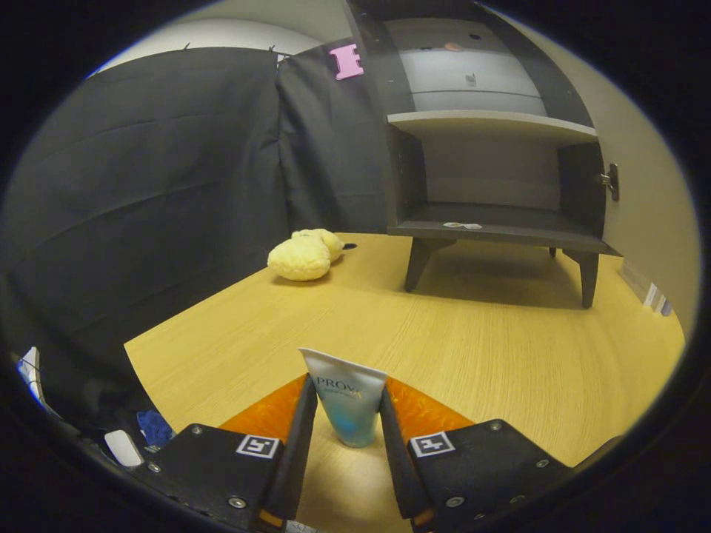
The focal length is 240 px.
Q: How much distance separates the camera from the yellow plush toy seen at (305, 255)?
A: Close to 45.0 cm.
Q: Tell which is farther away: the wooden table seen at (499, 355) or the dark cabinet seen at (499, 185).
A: It would be the dark cabinet.
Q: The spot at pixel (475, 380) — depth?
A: Around 21.1 cm.
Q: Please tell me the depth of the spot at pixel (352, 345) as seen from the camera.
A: 29.6 cm or so.
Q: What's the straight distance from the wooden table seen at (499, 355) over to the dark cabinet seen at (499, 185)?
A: 41.7 cm or so.
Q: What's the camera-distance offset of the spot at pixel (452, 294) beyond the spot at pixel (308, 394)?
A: The spot at pixel (452, 294) is farther by 27.8 cm.
